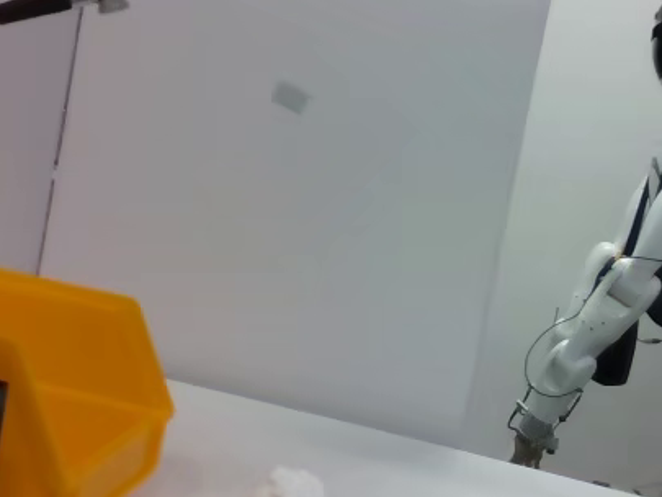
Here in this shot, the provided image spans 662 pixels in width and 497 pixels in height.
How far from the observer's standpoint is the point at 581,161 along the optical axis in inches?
90.98

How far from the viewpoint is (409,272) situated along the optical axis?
818 millimetres

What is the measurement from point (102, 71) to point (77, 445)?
0.395 m

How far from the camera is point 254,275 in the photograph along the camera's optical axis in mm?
842

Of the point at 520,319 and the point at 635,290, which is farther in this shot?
the point at 520,319

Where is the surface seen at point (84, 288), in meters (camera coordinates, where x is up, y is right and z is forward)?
(-0.022, -0.138, 0.570)

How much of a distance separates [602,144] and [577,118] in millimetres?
84

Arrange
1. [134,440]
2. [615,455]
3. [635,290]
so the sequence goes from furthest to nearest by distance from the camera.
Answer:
1. [615,455]
2. [635,290]
3. [134,440]

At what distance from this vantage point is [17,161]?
0.812m

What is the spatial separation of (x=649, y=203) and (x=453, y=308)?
1.130m

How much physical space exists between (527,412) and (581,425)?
1.289 feet

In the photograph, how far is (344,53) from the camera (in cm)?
81.4

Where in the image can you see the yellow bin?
(28, 407)

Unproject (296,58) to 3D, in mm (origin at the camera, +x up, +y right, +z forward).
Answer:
(157, -28, 822)

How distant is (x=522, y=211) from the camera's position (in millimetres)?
2353

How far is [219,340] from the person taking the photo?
0.851 metres

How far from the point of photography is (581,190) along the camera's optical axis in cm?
231.4
